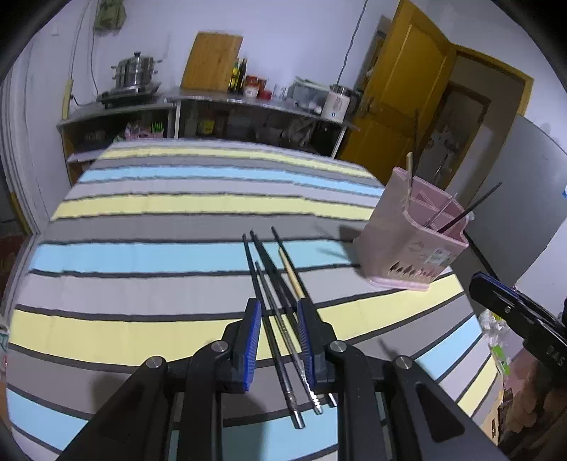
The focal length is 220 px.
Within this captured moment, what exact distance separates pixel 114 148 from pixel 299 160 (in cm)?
47.9

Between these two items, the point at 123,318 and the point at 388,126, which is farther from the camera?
the point at 388,126

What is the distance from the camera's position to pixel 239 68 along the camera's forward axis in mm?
1053

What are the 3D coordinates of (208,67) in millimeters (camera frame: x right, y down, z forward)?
(-461, -1154, 979)

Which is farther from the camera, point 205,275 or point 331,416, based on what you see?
point 205,275

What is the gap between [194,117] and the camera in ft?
3.739

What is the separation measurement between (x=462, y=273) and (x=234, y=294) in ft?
3.881

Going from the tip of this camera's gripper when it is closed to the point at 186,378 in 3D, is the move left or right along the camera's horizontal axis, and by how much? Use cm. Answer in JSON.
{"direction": "left", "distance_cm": 3.1}

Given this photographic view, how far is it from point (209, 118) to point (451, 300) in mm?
1522

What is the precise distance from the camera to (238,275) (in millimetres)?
241

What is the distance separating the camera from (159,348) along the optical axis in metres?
0.160

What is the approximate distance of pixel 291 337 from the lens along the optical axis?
8.08 inches

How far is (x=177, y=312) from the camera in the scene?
7.45 inches

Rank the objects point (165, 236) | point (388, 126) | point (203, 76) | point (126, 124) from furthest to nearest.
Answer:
point (388, 126)
point (203, 76)
point (126, 124)
point (165, 236)

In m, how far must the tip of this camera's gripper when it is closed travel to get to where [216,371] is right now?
0.070

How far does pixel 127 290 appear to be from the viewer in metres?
0.184

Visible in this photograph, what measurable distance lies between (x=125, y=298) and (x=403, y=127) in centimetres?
196.9

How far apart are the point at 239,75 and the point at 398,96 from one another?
1147 millimetres

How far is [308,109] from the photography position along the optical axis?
1199 millimetres

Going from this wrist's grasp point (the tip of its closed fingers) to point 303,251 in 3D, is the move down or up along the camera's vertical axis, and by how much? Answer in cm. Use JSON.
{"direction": "up", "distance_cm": 2.9}

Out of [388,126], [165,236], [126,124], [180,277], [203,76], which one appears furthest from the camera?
[388,126]

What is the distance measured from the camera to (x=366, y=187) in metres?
0.532

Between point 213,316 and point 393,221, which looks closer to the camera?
point 213,316

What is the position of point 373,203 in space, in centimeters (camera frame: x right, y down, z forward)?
(22.0, -10.6, 47.6)

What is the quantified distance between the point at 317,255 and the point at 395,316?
139mm

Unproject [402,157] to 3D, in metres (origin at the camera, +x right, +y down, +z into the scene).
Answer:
(1.092, -0.813, 1.621)

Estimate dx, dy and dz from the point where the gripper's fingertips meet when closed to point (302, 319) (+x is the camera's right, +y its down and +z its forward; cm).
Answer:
(1.0, -0.1, -3.3)
